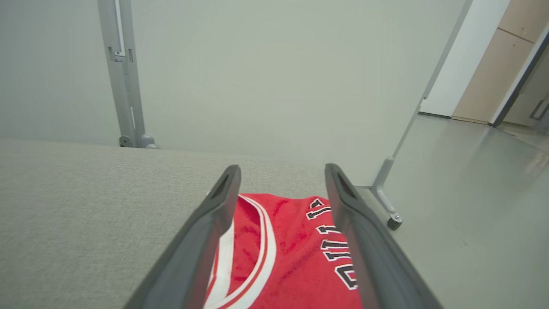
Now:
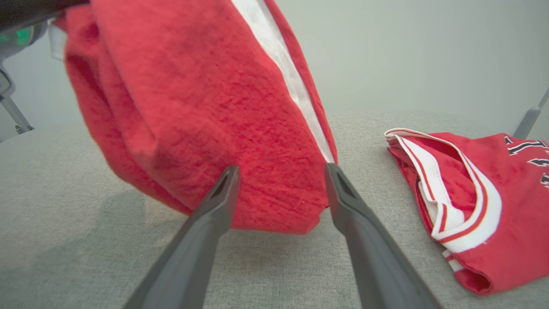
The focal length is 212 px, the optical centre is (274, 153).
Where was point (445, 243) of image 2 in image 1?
out of view
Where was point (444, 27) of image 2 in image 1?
[322, 86]
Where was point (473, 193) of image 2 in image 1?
[255, 261]
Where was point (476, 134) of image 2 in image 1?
[311, 189]
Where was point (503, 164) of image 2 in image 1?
[292, 230]
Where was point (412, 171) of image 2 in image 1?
hidden
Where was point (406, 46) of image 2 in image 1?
[291, 97]
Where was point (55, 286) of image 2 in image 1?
out of view
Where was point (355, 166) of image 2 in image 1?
[177, 224]
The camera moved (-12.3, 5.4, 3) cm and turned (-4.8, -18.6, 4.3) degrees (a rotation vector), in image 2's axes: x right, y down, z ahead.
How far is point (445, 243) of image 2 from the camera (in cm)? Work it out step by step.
In image 1: out of view, so can't triangulate
Estimated depth ~ 15.4 cm
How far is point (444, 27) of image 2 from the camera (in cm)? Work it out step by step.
In image 1: (322, 86)
Lens distortion: too large to triangulate
Estimated depth ~ 56.5 cm
